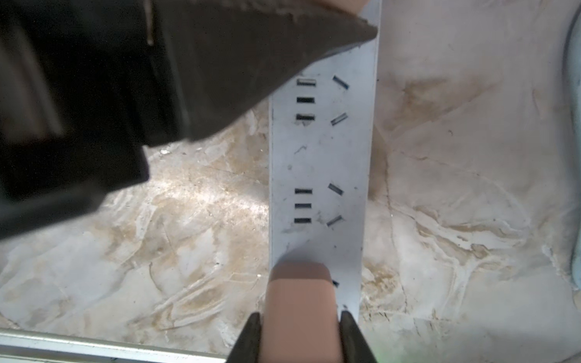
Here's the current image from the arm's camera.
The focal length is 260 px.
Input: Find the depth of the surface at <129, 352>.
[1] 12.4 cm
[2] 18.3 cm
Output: 2
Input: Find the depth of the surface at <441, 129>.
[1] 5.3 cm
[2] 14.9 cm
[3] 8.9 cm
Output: 2
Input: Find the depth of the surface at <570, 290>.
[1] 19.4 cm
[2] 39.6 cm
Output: 1
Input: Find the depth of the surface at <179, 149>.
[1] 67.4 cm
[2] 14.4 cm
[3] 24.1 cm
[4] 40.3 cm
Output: 2
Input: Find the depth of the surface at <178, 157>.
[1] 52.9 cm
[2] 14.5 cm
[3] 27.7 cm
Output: 2
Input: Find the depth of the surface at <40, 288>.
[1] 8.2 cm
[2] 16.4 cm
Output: 2
